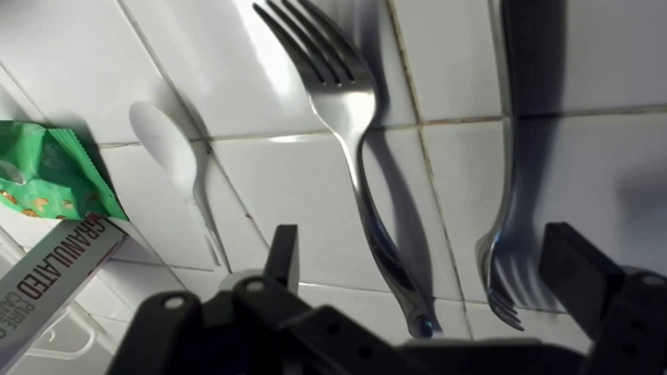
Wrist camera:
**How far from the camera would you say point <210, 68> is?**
approximately 191 millimetres

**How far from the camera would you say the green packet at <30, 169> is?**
approximately 259 millimetres

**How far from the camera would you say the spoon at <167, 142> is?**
approximately 226 millimetres

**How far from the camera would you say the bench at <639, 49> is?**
approximately 125 millimetres

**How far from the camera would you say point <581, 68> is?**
approximately 134 millimetres

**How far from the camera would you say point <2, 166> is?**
approximately 262 millimetres

